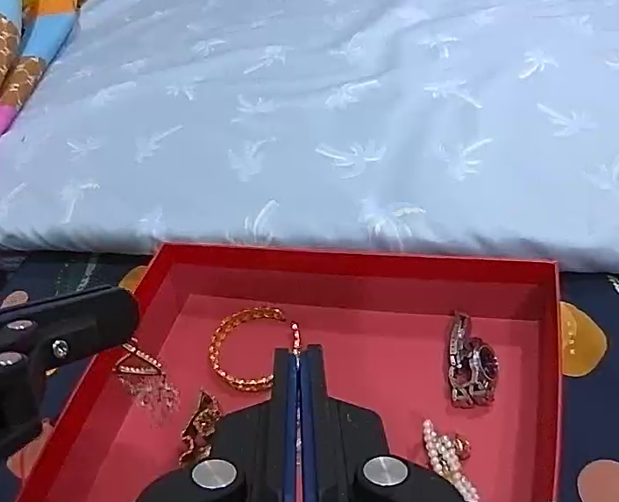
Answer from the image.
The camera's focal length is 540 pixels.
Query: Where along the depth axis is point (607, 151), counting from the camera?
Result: Point (607, 151) sits about 33.9 centimeters away.
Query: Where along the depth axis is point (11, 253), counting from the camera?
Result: Point (11, 253) sits about 45.7 centimeters away.
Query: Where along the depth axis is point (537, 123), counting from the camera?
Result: Point (537, 123) sits about 37.4 centimeters away.
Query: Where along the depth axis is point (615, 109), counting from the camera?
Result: Point (615, 109) sits about 37.1 centimeters away.
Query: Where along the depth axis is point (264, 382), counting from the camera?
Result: Point (264, 382) sits about 30.1 centimeters away.
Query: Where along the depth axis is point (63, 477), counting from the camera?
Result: Point (63, 477) sits about 25.6 centimeters away.
